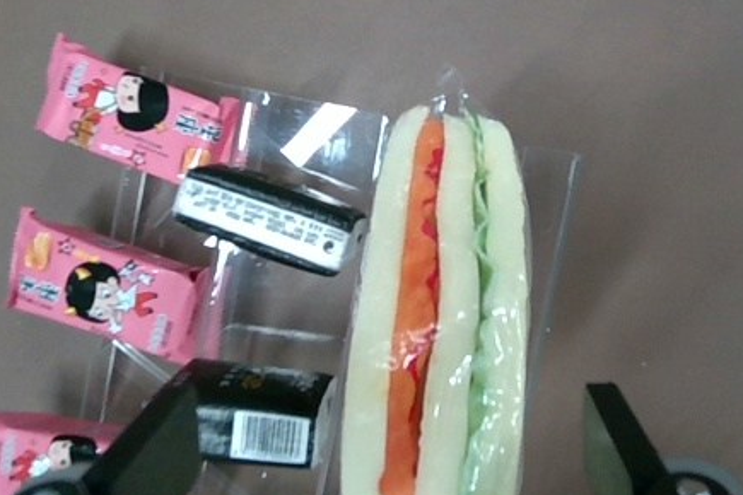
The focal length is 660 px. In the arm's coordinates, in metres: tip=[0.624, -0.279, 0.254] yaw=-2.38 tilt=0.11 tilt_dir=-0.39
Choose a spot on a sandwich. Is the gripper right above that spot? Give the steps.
Sandwich: at (439, 335)
Where the gripper would land: (411, 342)
Offset right in the image ≈ 0.008 m
Offset up in the image ≈ 0.001 m
Image right, in the arm's axes = (cos(yaw), sin(yaw)) = (cos(-2.38), sin(-2.38)) = (-0.724, -0.690)
Image up, in the arm's axes = (-sin(yaw), cos(yaw)) = (0.690, -0.724)
Move = offset right * image right + offset up * image up = 0.008 * (-0.724, -0.690) + 0.001 * (0.690, -0.724) = (-0.005, -0.006) m
Target = tip + move = (0.624, -0.279) + (-0.005, -0.006) = (0.619, -0.285) m
Length of the move = sqrt((-0.005)^2 + (-0.006)^2) = 0.008 m
Lined up (within 0.02 m)? 0.008 < 0.02, so yes
